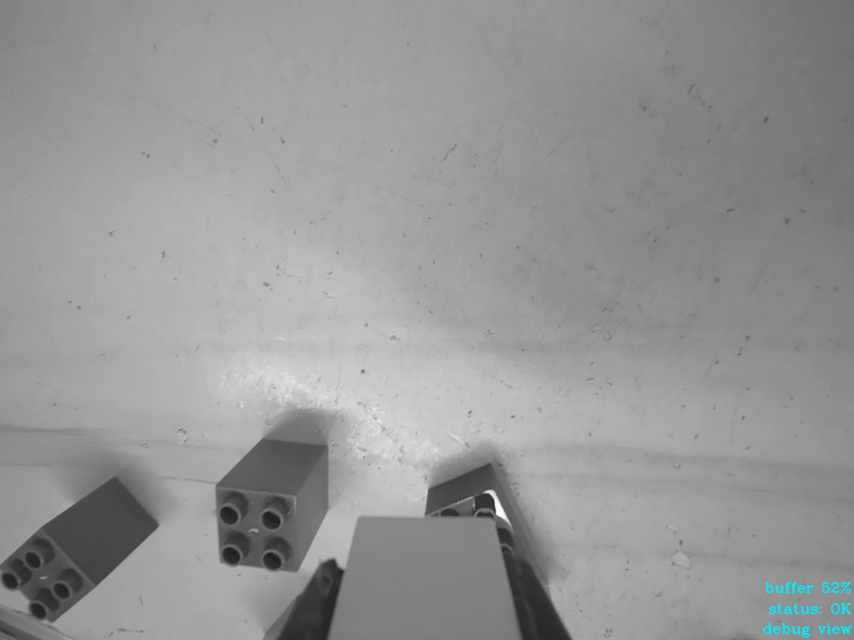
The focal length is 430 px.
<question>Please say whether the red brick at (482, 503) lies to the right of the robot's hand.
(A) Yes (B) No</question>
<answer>A</answer>
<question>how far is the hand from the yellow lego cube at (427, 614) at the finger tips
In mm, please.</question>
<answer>24 millimetres</answer>
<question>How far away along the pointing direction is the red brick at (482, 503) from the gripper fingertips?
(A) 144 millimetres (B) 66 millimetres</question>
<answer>B</answer>
